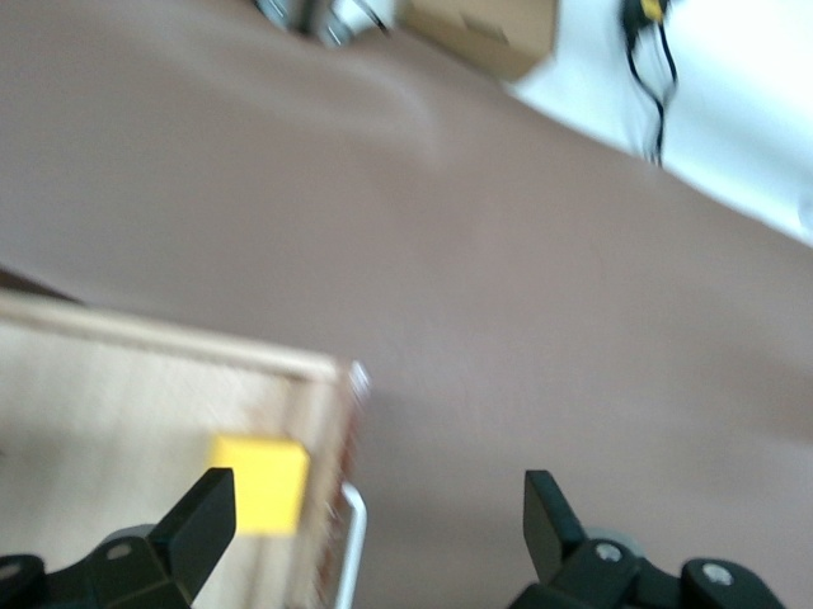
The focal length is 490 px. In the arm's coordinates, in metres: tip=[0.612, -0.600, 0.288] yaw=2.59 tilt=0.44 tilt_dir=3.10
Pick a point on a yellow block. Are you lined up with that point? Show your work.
Yellow block: at (261, 482)
Spot straight below the gripper: (294, 434)
Gap right in the image: about -0.023 m
Gap up in the image: about -0.026 m
Image right, in the arm's axes = (cos(yaw), sin(yaw)) = (cos(2.59), sin(2.59)) = (-0.852, 0.524)
Image up, in the arm's axes = (-sin(yaw), cos(yaw)) = (-0.524, -0.852)
Move = gap right * image right + gap up * image up = -0.023 * (-0.852, 0.524) + (-0.026) * (-0.524, -0.852) = (0.033, 0.010) m
New position = tip + move = (0.612, -0.600) + (0.033, 0.010) = (0.645, -0.590) m
Length of the move = sqrt(0.033^2 + 0.010^2) = 0.034 m
Lined up (within 0.02 m)? 0.034 >= 0.02, so no
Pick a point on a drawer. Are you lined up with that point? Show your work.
Drawer: at (127, 393)
Spot straight below the gripper: (294, 434)
Gap right in the image: about -0.102 m
Gap up in the image: about 0.030 m
Image right, in the arm's axes = (cos(yaw), sin(yaw)) = (cos(2.59), sin(2.59)) = (-0.852, 0.524)
Image up, in the arm's axes = (-sin(yaw), cos(yaw)) = (-0.524, -0.852)
Move = gap right * image right + gap up * image up = -0.102 * (-0.852, 0.524) + 0.030 * (-0.524, -0.852) = (0.071, -0.079) m
New position = tip + move = (0.612, -0.600) + (0.071, -0.079) = (0.683, -0.679) m
Length of the move = sqrt(0.071^2 + (-0.079)^2) = 0.106 m
Lined up (within 0.02 m)? 0.106 >= 0.02, so no
